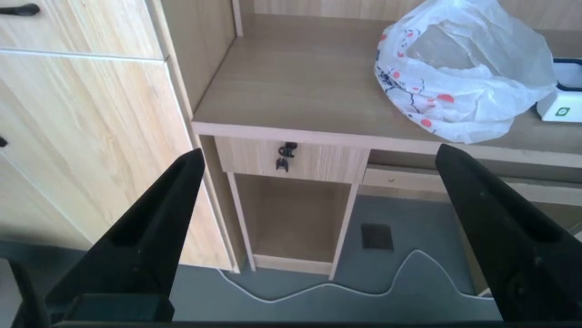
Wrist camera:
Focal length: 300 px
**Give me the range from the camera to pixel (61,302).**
67 millimetres

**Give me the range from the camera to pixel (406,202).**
1223 millimetres

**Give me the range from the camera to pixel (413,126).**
525 millimetres

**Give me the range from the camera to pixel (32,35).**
435 millimetres

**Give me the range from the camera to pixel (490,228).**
93 millimetres

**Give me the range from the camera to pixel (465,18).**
586 millimetres

